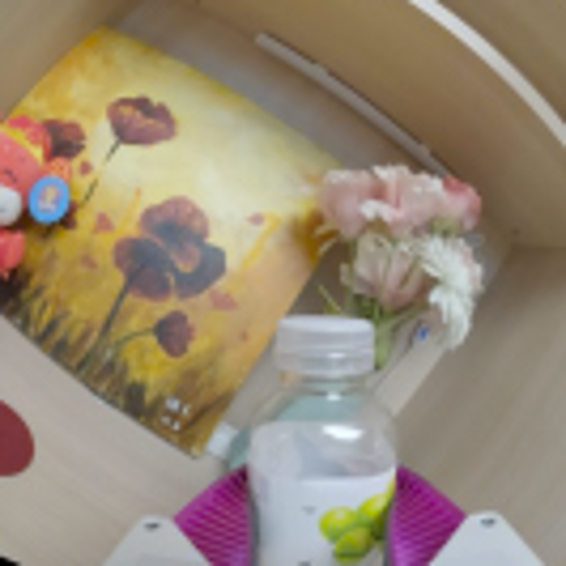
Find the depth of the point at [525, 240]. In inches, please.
~18.6 inches
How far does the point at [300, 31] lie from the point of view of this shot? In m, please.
~0.394 meters
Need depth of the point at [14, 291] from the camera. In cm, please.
~36.8 centimeters
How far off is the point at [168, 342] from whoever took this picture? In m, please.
~0.401 meters
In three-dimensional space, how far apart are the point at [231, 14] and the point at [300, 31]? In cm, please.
~12.6 centimeters
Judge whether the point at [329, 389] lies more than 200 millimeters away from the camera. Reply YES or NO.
NO
